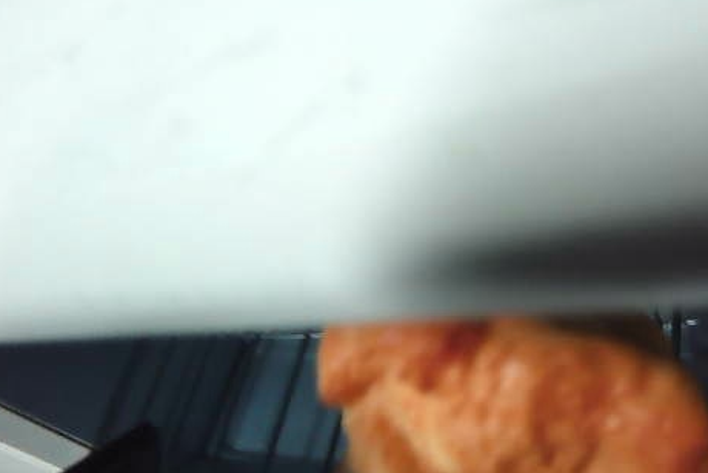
lateral correction for the golden-orange bread located at (517,447) ... Right.
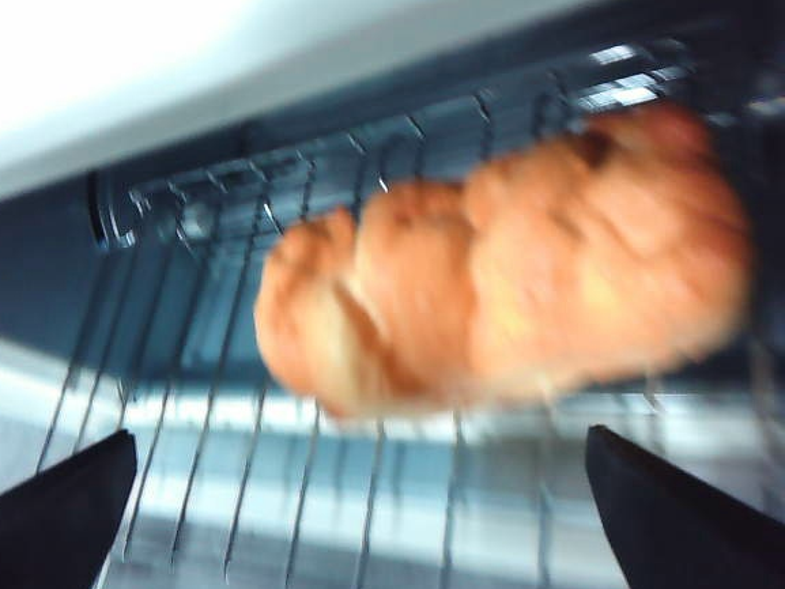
lateral correction for the bread located at (587,260) ... Right.
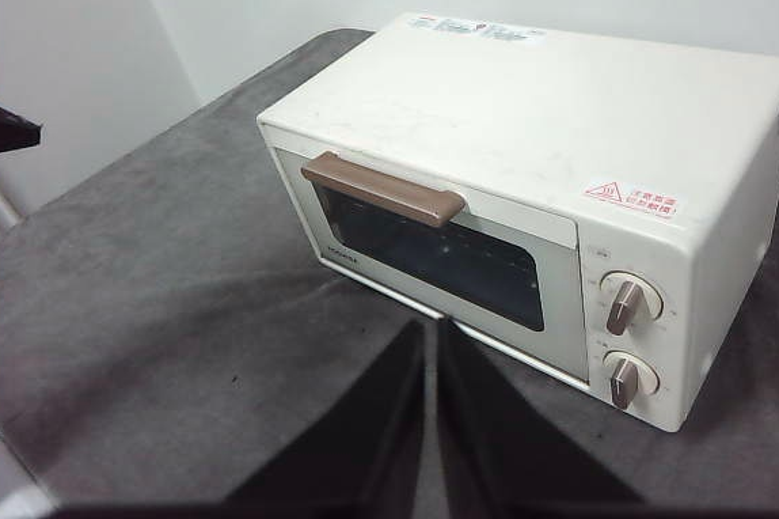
lateral correction for the handle ... Left.
